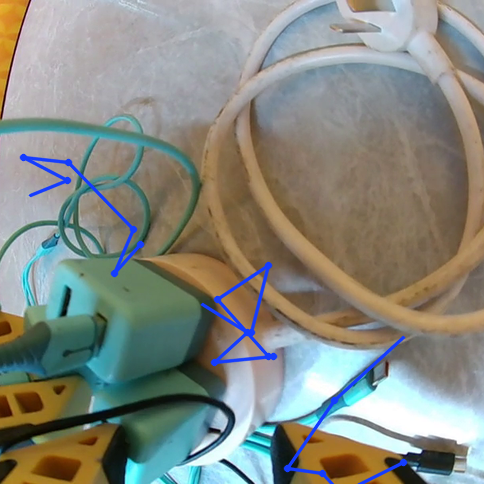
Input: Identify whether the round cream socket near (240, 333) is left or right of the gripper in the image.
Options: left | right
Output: right
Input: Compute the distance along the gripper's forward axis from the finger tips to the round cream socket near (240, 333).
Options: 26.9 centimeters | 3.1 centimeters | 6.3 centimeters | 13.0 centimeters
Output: 3.1 centimeters
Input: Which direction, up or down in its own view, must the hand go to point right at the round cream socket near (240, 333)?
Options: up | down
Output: up
